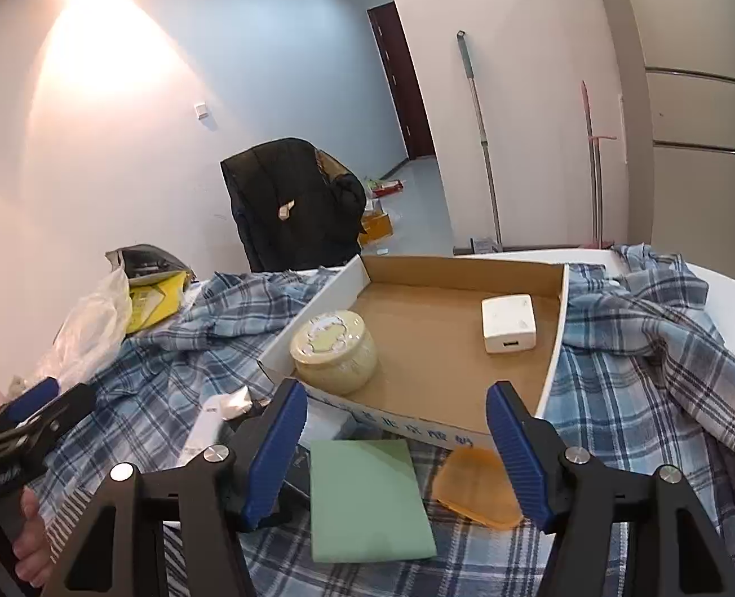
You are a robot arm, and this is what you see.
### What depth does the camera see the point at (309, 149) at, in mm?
About 1445 mm from the camera.

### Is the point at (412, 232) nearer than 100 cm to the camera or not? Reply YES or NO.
NO

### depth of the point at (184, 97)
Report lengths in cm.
Roughly 160 cm.

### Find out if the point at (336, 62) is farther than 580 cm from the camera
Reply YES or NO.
NO

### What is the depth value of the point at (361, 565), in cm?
Estimated at 17 cm.

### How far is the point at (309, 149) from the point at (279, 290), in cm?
They're about 119 cm apart.

